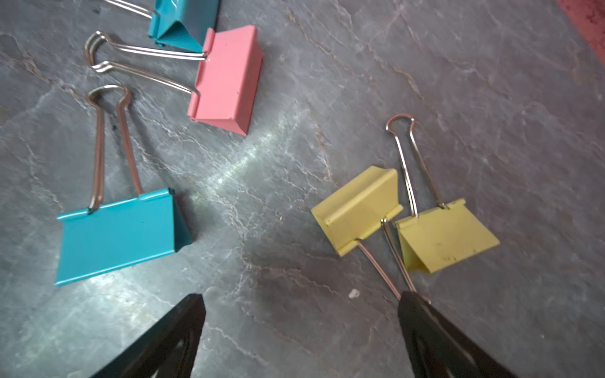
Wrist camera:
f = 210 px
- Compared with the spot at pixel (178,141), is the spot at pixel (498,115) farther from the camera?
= Yes.
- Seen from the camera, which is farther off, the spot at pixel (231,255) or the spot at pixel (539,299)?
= spot at pixel (539,299)
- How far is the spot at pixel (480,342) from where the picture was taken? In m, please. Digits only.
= 0.148
